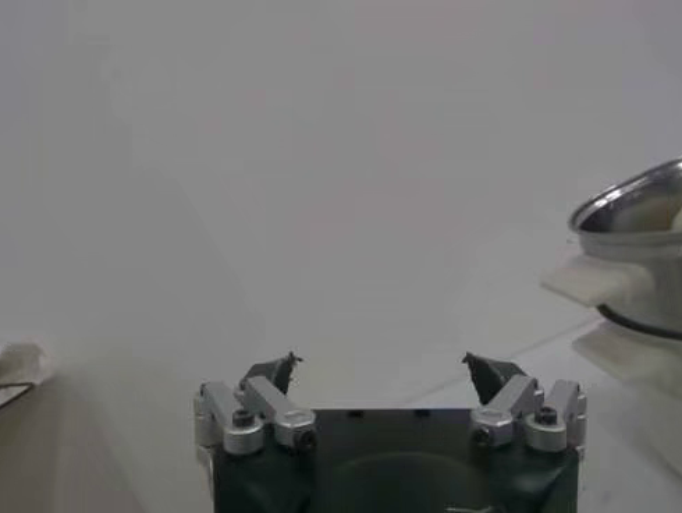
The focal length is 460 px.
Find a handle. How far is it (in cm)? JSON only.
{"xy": [597, 282], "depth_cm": 32.1}
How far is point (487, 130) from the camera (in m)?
0.627
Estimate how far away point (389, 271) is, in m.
0.655
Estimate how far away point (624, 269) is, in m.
0.311
